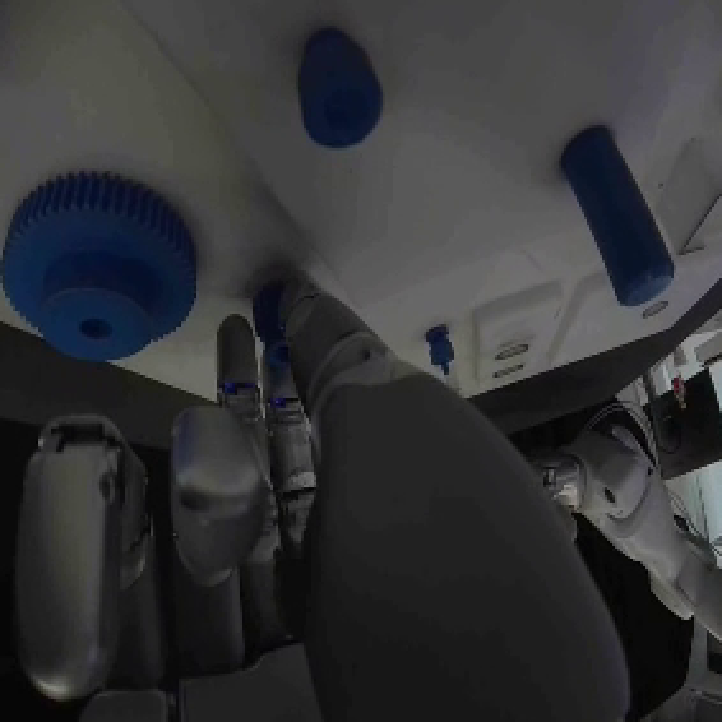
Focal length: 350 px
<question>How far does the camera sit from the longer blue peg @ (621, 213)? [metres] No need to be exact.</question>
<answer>0.07 metres.</answer>
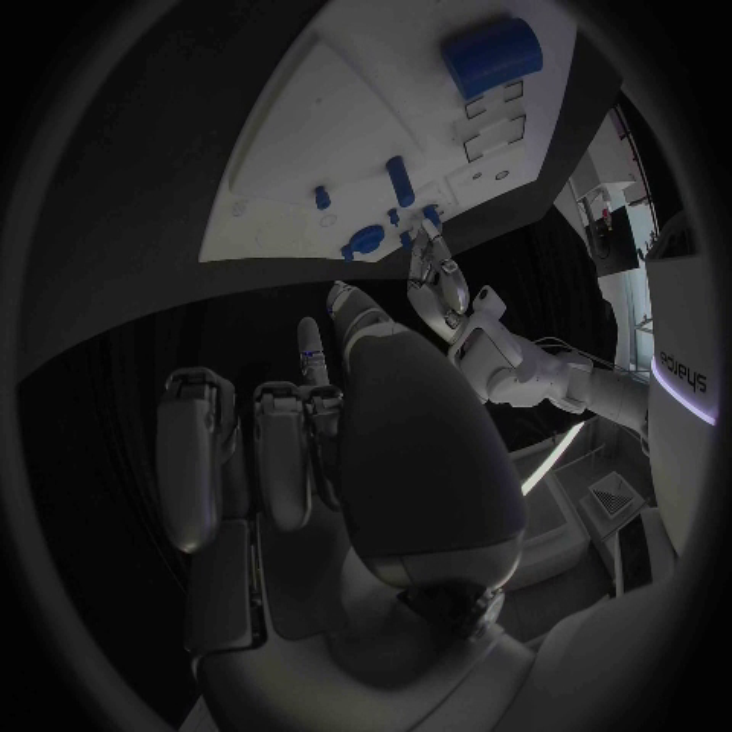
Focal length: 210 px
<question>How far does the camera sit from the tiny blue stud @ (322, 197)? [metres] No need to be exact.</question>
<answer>0.16 metres.</answer>
